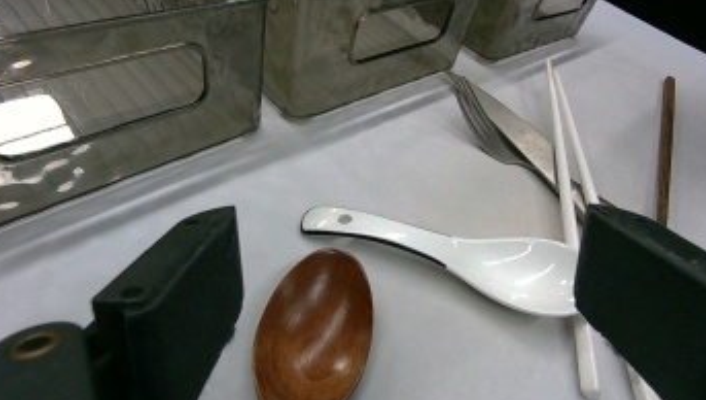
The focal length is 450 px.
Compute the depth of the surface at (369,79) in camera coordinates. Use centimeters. 27.2 cm.
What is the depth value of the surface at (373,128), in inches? 10.6 in.
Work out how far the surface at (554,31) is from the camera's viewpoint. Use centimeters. 38.2 cm.
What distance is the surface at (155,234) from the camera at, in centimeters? 19.4 cm.
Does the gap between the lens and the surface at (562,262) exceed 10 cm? Yes.
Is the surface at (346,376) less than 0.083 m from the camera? No.
